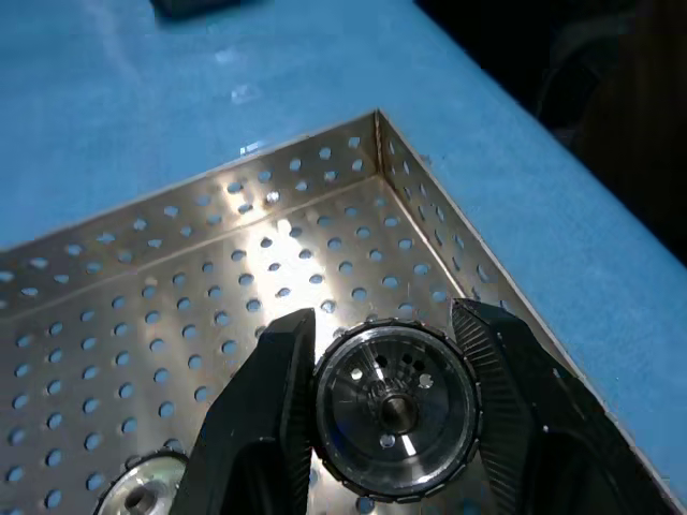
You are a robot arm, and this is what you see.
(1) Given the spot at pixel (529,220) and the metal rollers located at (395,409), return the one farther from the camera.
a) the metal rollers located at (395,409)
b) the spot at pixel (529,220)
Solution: b) the spot at pixel (529,220)
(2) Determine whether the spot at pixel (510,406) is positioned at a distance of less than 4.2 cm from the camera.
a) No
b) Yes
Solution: a) No
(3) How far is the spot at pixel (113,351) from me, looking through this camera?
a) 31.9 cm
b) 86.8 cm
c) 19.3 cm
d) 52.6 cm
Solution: c) 19.3 cm
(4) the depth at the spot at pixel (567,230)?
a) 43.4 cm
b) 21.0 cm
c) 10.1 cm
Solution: b) 21.0 cm
